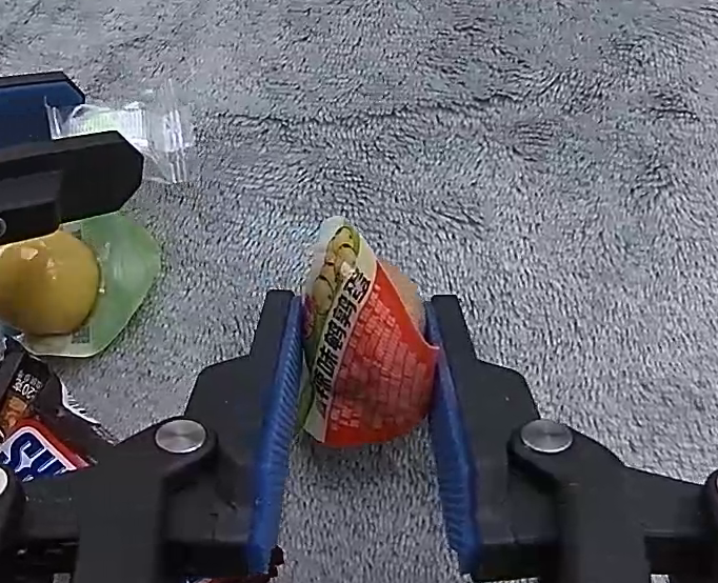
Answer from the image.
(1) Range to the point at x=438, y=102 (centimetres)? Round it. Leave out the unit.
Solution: 14
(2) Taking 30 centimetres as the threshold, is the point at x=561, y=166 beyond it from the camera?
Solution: no
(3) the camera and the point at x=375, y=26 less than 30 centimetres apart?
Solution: yes
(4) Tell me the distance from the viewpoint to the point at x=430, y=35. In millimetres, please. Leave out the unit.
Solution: 147
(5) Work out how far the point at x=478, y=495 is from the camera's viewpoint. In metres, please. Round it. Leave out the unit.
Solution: 0.08
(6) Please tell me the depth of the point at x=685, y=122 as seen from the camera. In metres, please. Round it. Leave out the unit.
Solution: 0.13
